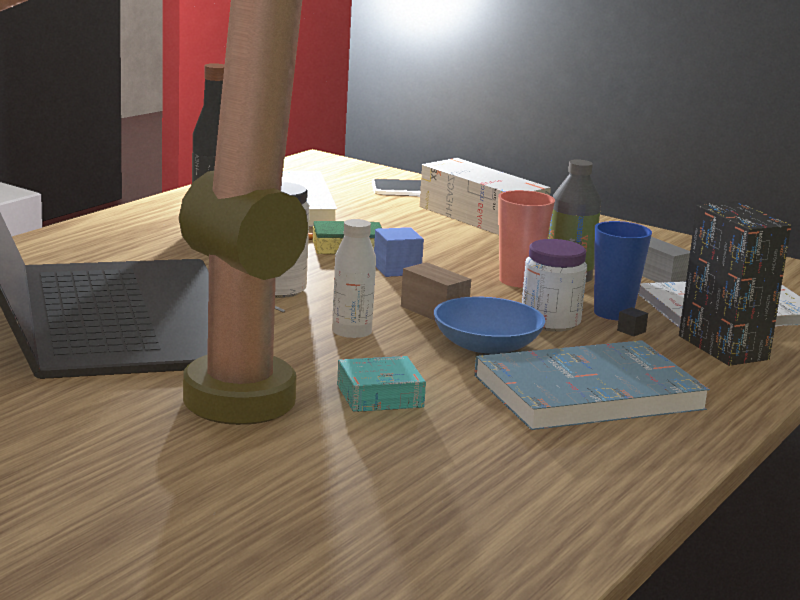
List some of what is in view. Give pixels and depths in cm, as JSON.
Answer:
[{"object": "cup", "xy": [520, 230], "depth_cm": 177.7}]

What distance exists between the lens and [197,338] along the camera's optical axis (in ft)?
5.089

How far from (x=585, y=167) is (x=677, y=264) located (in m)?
0.179

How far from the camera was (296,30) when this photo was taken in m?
1.303

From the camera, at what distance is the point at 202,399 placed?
137.6 centimetres

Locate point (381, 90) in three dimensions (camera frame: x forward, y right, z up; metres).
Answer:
(2.446, -0.032, 0.362)

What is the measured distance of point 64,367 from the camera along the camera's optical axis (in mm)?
1456

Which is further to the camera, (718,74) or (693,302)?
(718,74)

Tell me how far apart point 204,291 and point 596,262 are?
47.3cm

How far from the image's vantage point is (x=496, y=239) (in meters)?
1.997

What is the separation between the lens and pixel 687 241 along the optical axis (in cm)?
204.2

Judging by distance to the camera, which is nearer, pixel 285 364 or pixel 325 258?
pixel 285 364

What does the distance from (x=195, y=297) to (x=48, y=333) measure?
197 millimetres

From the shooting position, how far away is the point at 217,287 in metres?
1.360

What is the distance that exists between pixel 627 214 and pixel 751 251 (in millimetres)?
699

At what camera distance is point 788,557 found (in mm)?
2249

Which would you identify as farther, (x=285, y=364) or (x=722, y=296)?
(x=722, y=296)

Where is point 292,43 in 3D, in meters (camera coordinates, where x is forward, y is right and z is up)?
(1.301, -0.099, 0.236)
